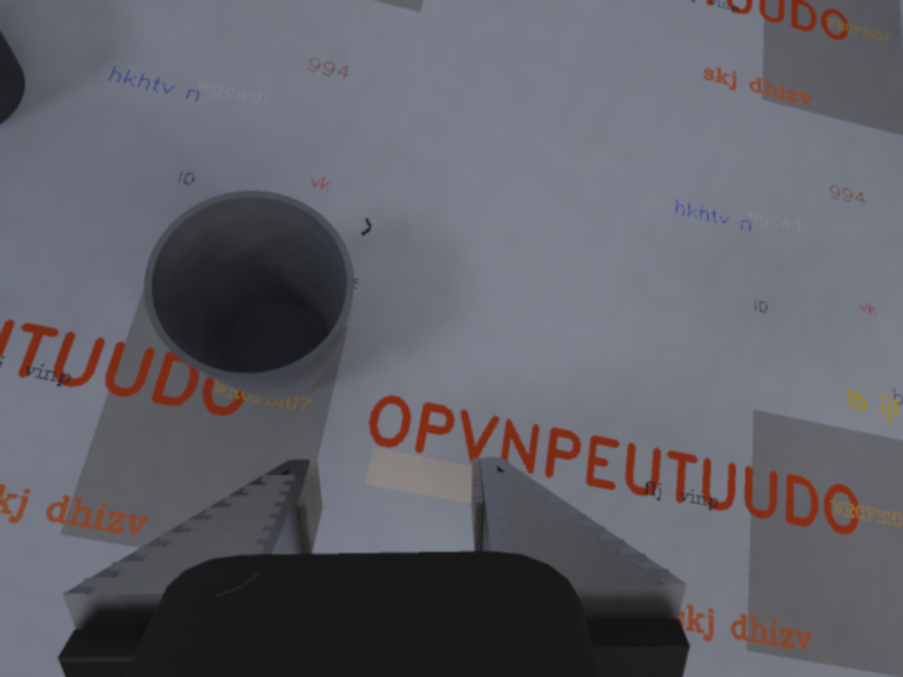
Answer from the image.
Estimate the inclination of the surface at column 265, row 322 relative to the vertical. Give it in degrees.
90°
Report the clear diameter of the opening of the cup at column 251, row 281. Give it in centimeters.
5 cm
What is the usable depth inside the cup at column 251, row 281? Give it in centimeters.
7 cm
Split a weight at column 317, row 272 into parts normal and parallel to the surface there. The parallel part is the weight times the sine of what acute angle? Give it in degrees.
83°
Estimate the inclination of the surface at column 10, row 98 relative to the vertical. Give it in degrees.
5°
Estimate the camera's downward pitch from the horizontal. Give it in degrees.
72°
